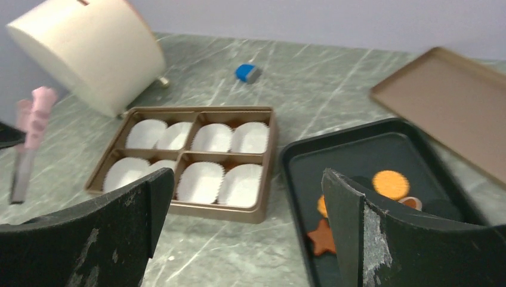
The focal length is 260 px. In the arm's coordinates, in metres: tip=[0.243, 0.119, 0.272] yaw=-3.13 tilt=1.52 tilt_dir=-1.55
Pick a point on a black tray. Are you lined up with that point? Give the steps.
Black tray: at (376, 146)
Where the gripper would land if lowered vertically: (297, 271)
Gap right in the image ≈ 0.154 m
Gap up in the image ≈ 0.192 m
Image right, in the arm's axes = (cos(yaw), sin(yaw)) = (cos(-3.13), sin(-3.13)) = (-1.000, -0.012)
Image up, in the arm's axes = (-sin(yaw), cos(yaw)) = (0.012, -1.000)
Move = gap right × image right + gap up × image up = 0.154 × (-1.000, -0.012) + 0.192 × (0.012, -1.000) = (-0.152, -0.194) m
Target = tip + move = (0.243, 0.119) + (-0.152, -0.194) = (0.091, -0.075) m
Length of the move = √((-0.152)² + (-0.194)²) = 0.246 m
Lined up (within 0.02 m)? 0.246 ≥ 0.02, so no
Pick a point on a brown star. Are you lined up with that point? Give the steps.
Brown star: at (320, 236)
Where the gripper would land if lowered vertically: (297, 271)
Gap right in the image ≈ 0.037 m
Gap up in the image ≈ 0.042 m
Image right, in the arm's axes = (cos(yaw), sin(yaw)) = (cos(-3.13), sin(-3.13)) = (-1.000, -0.012)
Image up, in the arm's axes = (-sin(yaw), cos(yaw)) = (0.012, -1.000)
Move = gap right × image right + gap up × image up = 0.037 × (-1.000, -0.012) + 0.042 × (0.012, -1.000) = (-0.036, -0.042) m
Target = tip + move = (0.243, 0.119) + (-0.036, -0.042) = (0.207, 0.077) m
Length of the move = √((-0.036)² + (-0.042)²) = 0.055 m
Lined up (within 0.02 m)? 0.055 ≥ 0.02, so no
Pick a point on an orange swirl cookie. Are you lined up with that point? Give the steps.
Orange swirl cookie: at (391, 183)
Where the gripper would land if lowered vertically: (297, 271)
Gap right in the image ≈ 0.153 m
Gap up in the image ≈ 0.114 m
Image right, in the arm's axes = (cos(yaw), sin(yaw)) = (cos(-3.13), sin(-3.13)) = (-1.000, -0.012)
Image up, in the arm's axes = (-sin(yaw), cos(yaw)) = (0.012, -1.000)
Move = gap right × image right + gap up × image up = 0.153 × (-1.000, -0.012) + 0.114 × (0.012, -1.000) = (-0.152, -0.116) m
Target = tip + move = (0.243, 0.119) + (-0.152, -0.116) = (0.091, 0.003) m
Length of the move = √((-0.152)² + (-0.116)²) = 0.191 m
Lined up (within 0.02 m)? 0.191 ≥ 0.02, so no
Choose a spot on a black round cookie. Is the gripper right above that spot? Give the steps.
Black round cookie: at (438, 207)
Where the gripper would land if lowered vertically: (297, 271)
Gap right in the image ≈ 0.204 m
Gap up in the image ≈ 0.071 m
Image right, in the arm's axes = (cos(yaw), sin(yaw)) = (cos(-3.13), sin(-3.13)) = (-1.000, -0.012)
Image up, in the arm's axes = (-sin(yaw), cos(yaw)) = (0.012, -1.000)
Move = gap right × image right + gap up × image up = 0.204 × (-1.000, -0.012) + 0.071 × (0.012, -1.000) = (-0.203, -0.073) m
Target = tip + move = (0.243, 0.119) + (-0.203, -0.073) = (0.040, 0.046) m
Length of the move = √((-0.203)² + (-0.073)²) = 0.216 m
Lined up (within 0.02 m)? 0.216 ≥ 0.02, so no
